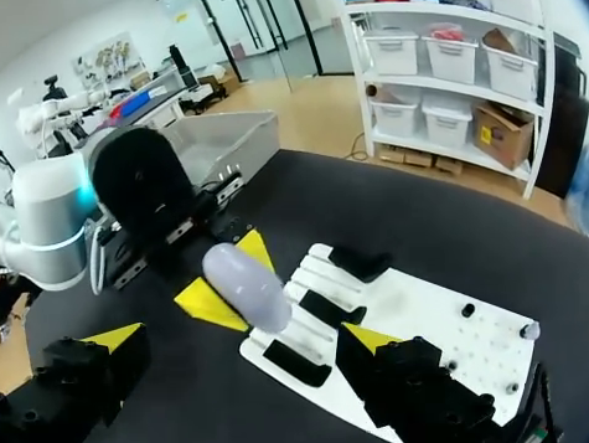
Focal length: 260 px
Q1. the depth at the case at (248, 288)? (Unit: metres) Number only.
A1. 0.114

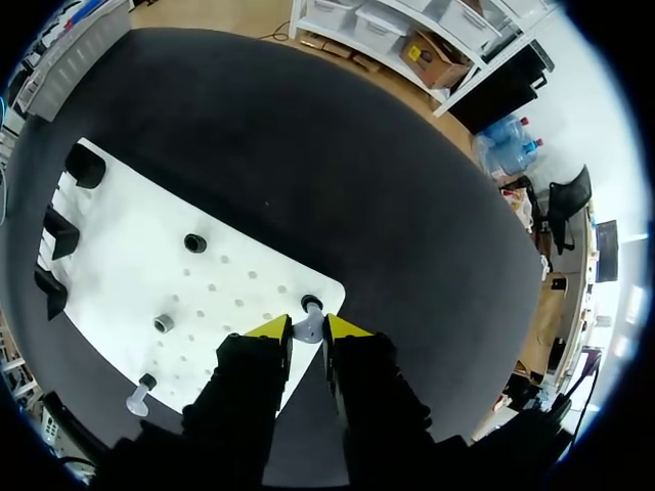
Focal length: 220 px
Q2. the depth at the point at (168, 352)? (Unit: metres) Number only.
A2. 0.110

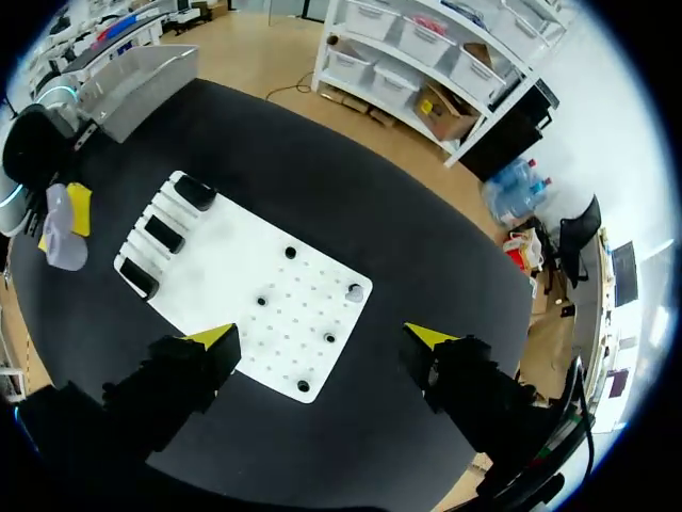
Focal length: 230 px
Q3. the depth at the earbud at (354, 291)? (Unit: metres) Number only.
A3. 0.214

